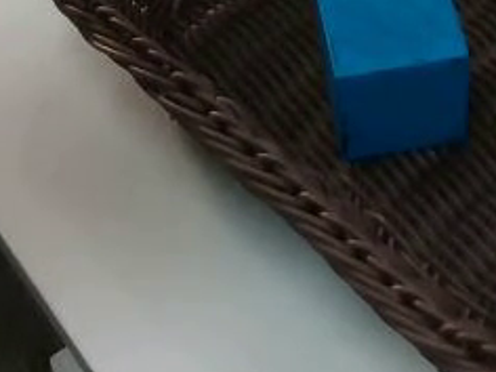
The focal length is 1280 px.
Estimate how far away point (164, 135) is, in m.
0.514
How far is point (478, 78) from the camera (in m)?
0.510
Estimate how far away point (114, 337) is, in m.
0.452
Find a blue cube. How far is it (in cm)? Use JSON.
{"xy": [398, 53], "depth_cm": 45.1}
